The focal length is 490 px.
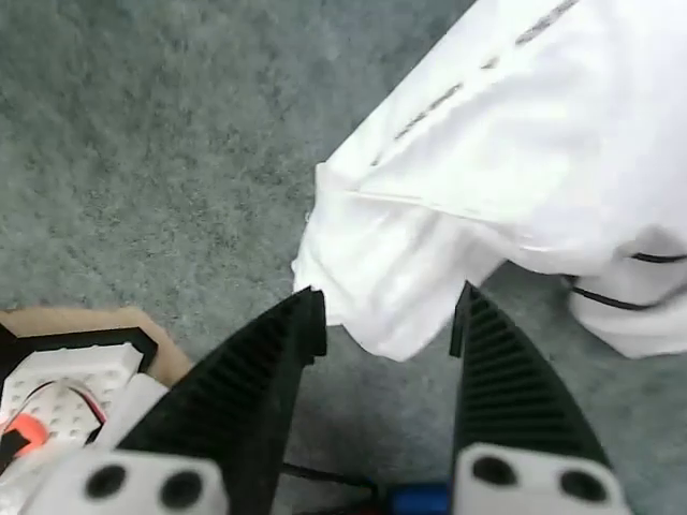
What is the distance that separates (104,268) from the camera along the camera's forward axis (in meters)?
0.212

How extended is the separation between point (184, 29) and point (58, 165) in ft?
0.245

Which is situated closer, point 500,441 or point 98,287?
point 500,441

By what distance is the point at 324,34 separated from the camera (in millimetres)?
174

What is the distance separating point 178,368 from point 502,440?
0.189m

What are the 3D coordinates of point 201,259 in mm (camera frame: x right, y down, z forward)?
(-59, 4, 210)

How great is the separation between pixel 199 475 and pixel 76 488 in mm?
17

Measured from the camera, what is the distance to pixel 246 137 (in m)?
0.189

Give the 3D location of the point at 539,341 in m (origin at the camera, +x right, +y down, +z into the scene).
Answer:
(0.094, 0.042, 0.227)

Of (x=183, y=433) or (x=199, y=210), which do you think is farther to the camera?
(x=199, y=210)

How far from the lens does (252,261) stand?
21.0 cm

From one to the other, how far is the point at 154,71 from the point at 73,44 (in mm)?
29

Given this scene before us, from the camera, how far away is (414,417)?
0.810ft

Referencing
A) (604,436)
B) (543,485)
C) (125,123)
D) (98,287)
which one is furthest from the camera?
(604,436)

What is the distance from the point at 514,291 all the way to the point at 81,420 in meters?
0.205

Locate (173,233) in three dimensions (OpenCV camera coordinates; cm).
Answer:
(-6.9, -0.7, 20.5)

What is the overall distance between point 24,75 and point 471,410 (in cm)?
19.2

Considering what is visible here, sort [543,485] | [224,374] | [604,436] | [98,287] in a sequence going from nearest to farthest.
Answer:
[543,485] < [224,374] < [98,287] < [604,436]

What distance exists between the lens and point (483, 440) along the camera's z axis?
0.083m

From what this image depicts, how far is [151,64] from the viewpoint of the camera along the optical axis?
178 mm

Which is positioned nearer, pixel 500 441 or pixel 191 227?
pixel 500 441

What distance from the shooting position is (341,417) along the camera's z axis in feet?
0.810

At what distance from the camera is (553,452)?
79 millimetres
